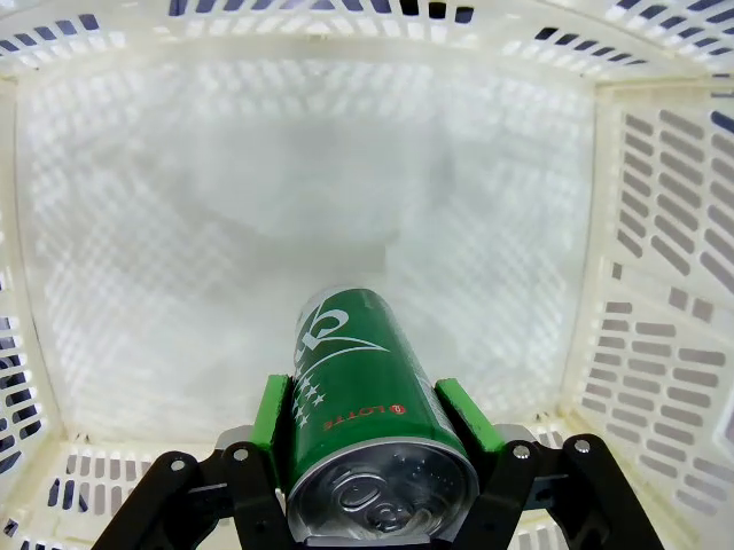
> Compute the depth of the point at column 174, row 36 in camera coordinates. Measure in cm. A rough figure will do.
16
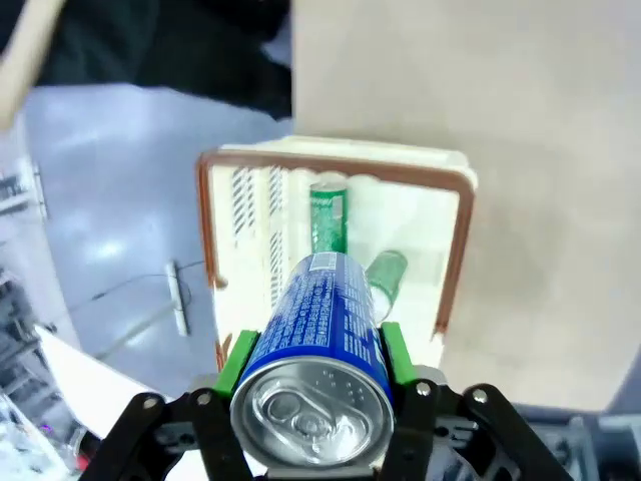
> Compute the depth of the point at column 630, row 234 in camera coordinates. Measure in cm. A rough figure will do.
37
